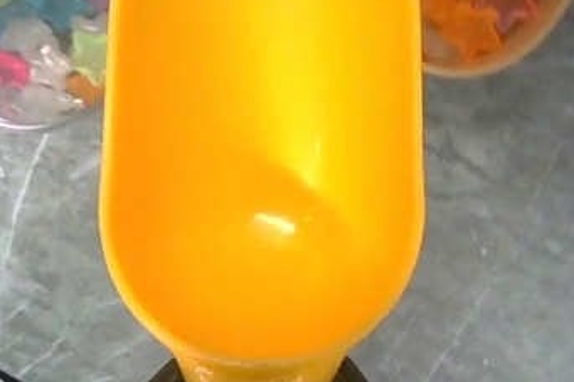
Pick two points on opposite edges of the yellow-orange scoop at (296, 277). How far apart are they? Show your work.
Physical span ≈ 5.1 cm
Endpoints: (113, 277), (408, 277)
Span in pixels = 408 - 113 = 295 px
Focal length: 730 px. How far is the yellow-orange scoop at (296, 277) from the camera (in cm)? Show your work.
Depth = focal length · physical span / span in pixels = 730 · 5.1 / 295 = 12.6 cm
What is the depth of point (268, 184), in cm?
12.4
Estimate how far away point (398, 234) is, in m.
0.129
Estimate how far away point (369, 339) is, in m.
0.346
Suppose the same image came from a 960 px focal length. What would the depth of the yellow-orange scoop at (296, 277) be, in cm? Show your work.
Depth = focal length · physical span / span in pixels = 960 · 5.1 / 295 = 16.6 cm
